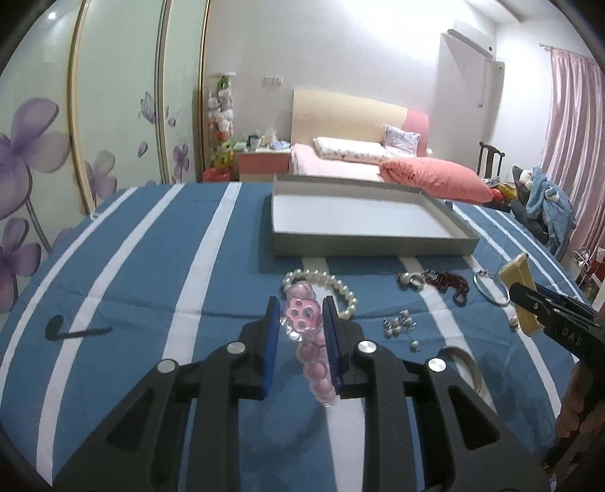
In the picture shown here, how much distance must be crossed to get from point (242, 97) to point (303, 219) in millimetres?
2077

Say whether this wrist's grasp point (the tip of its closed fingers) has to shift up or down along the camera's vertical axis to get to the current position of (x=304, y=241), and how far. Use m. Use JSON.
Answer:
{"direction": "up", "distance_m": 0.041}

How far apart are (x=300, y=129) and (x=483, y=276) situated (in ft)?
6.894

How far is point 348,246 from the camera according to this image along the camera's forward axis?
27.5 centimetres

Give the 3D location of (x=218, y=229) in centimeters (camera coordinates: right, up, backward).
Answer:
(-11.9, 2.4, -31.6)

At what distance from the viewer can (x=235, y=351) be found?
70mm

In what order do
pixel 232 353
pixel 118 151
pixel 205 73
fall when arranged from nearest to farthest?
pixel 232 353 < pixel 118 151 < pixel 205 73

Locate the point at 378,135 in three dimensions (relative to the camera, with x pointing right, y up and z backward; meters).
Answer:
(0.776, 1.129, -2.070)

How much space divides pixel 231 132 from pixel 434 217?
6.528 ft

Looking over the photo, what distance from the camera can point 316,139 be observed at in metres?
1.986

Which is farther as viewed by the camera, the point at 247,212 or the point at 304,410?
the point at 247,212

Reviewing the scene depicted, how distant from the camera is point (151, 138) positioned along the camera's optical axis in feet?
3.549

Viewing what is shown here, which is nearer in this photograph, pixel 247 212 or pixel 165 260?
pixel 165 260

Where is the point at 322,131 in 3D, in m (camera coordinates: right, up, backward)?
(0.196, 1.109, -2.029)

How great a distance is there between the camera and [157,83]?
0.951 metres

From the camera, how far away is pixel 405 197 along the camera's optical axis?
45.9 cm

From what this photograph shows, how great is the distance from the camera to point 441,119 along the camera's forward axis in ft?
6.681

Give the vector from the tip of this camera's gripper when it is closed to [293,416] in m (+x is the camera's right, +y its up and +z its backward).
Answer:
(-0.006, -0.084, -0.001)

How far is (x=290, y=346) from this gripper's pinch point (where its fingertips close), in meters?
0.071

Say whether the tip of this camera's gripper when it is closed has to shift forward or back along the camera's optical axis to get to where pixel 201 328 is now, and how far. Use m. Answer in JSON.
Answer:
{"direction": "forward", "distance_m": 0.054}

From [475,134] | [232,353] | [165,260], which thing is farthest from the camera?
[475,134]

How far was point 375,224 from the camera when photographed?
0.366m

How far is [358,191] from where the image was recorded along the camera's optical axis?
447 millimetres

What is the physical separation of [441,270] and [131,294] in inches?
15.28

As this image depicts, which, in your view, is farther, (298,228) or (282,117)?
(282,117)

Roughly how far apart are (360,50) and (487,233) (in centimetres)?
224.8

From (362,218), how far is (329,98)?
6.628 feet
